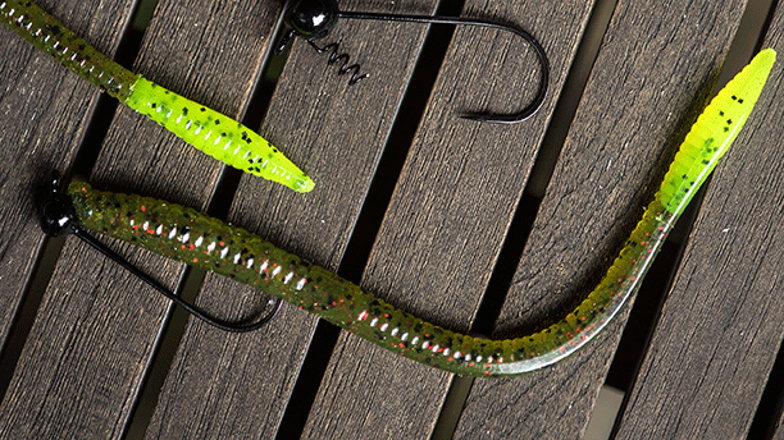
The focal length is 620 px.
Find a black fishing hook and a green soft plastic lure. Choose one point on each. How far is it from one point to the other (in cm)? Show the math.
Black fishing hook: pixel (71, 224), depth ~ 11.1 cm
Green soft plastic lure: pixel (401, 325), depth ~ 11.6 cm
Difference across the image ~ 6.2 cm
Depth difference = 11.6 - 11.1 = 0.5 cm
Distance = sqrt(difference across the image**2 + depth difference**2) = sqrt(6.2**2 + 0.5**2) = 6.2 cm
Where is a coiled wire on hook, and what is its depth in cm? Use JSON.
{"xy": [341, 60], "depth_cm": 12.1}
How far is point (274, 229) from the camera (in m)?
0.121
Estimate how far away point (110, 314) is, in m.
0.120
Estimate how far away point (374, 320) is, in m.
0.116
